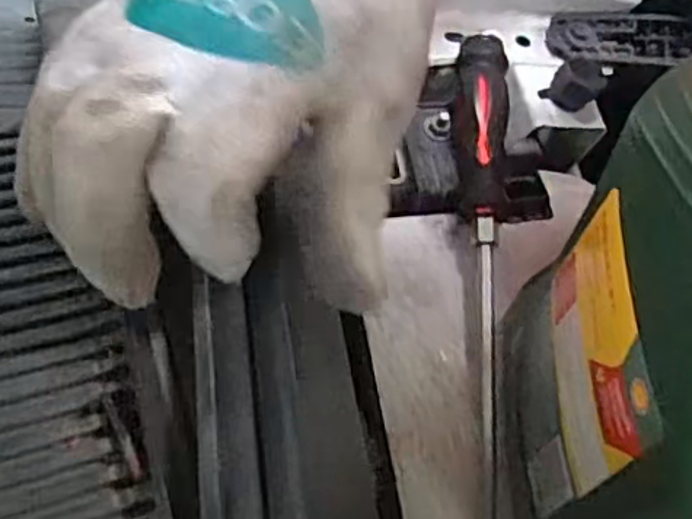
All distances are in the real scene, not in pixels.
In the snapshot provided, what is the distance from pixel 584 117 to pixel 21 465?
0.29m

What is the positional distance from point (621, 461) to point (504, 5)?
281 mm

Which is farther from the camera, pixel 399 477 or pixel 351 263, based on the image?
pixel 399 477

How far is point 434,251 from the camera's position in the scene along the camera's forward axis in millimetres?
368

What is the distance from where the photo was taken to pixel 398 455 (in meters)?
0.33

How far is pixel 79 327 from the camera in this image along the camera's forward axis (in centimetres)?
26.2

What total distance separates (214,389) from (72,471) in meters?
0.04

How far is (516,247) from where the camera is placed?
376 millimetres

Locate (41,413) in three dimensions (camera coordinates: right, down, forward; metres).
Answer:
(-0.088, 0.043, 0.248)

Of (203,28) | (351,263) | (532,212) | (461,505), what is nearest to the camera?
(203,28)

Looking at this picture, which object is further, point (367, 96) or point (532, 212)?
point (532, 212)

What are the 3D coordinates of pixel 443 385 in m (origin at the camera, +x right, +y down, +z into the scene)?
(0.039, 0.049, 0.344)

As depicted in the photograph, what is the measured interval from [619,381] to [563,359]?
4.3cm

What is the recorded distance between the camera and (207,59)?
0.707ft

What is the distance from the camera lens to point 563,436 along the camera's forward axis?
264mm

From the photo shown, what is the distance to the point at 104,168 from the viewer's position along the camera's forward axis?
0.709ft

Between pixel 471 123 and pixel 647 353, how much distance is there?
19.6 cm

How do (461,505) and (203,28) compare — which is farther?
(461,505)

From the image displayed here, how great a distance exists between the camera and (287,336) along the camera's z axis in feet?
0.88

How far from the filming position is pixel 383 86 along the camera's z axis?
0.24 meters

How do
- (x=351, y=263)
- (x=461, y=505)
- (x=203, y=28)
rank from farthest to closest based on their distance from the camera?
(x=461, y=505) → (x=351, y=263) → (x=203, y=28)

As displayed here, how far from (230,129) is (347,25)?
47 mm

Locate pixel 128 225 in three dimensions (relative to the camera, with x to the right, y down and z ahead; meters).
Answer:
(-0.060, -0.010, 0.229)
